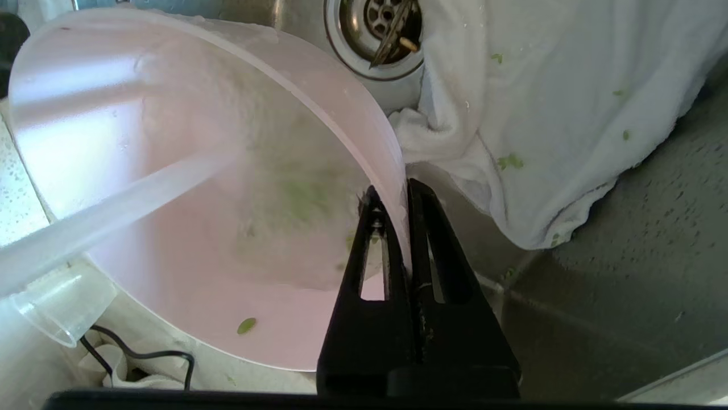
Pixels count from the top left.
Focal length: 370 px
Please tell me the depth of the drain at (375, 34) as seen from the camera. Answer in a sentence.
In camera coordinates, the drain at (375, 34) has a depth of 384 mm.

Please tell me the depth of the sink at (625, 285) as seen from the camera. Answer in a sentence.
In camera coordinates, the sink at (625, 285) has a depth of 272 mm.

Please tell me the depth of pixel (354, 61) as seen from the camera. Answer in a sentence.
In camera coordinates, pixel (354, 61) has a depth of 405 mm.

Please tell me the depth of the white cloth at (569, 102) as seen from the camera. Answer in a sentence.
In camera coordinates, the white cloth at (569, 102) has a depth of 324 mm.

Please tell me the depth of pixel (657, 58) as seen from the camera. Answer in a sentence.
In camera coordinates, pixel (657, 58) has a depth of 283 mm.

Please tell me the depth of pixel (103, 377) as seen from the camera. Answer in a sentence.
In camera coordinates, pixel (103, 377) has a depth of 557 mm.

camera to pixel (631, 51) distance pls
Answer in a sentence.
Along the camera's viewing axis, pixel (631, 51) is 288 mm out.

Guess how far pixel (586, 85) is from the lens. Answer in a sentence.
As far as I can tell, pixel (586, 85) is 311 mm from the camera.

